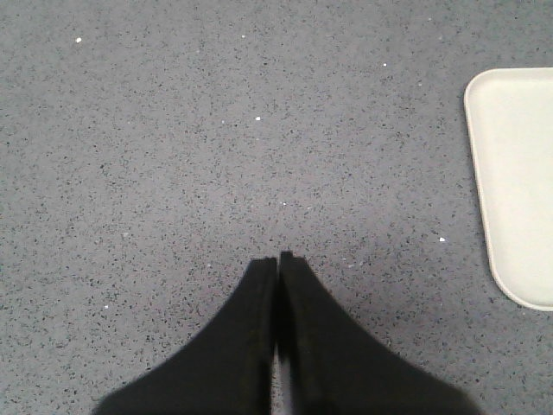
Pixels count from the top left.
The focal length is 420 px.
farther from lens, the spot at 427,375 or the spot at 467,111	spot at 467,111
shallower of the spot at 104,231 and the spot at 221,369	spot at 221,369
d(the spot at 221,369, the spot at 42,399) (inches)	13.9
